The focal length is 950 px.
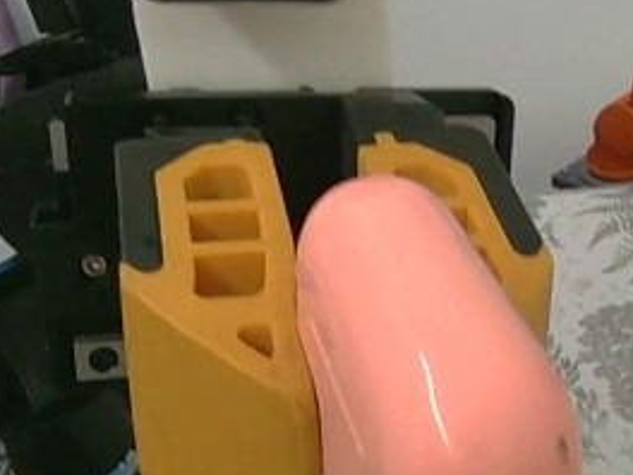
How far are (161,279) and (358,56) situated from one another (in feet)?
0.266

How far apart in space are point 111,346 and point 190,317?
0.251 feet

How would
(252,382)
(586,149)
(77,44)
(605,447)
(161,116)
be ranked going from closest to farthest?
(252,382) → (161,116) → (77,44) → (605,447) → (586,149)

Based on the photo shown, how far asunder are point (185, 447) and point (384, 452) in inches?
1.91

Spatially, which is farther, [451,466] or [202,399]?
[202,399]

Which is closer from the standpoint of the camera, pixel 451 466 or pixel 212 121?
pixel 451 466

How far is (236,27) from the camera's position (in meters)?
0.193

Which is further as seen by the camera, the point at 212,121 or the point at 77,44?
the point at 77,44

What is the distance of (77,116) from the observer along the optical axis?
184 mm

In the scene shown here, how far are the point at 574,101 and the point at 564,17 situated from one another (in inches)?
2.81

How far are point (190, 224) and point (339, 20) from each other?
0.063 meters

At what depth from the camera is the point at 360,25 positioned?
0.196m

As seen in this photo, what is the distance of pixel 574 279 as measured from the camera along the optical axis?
0.615 m

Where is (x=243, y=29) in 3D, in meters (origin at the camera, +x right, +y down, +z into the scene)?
(-0.014, -0.040, 0.193)

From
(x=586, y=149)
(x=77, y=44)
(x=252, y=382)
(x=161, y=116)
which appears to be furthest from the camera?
(x=586, y=149)

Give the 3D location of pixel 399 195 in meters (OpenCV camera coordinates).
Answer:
(0.011, -0.005, 0.122)

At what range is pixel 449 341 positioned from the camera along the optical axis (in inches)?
3.85

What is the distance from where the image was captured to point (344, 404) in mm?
109

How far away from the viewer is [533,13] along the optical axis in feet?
2.335

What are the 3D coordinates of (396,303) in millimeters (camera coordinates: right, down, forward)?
(9, 7, 105)

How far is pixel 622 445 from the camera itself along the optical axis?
1.604 feet

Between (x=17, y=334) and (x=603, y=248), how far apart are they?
1.280ft

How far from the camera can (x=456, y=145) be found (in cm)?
17.5
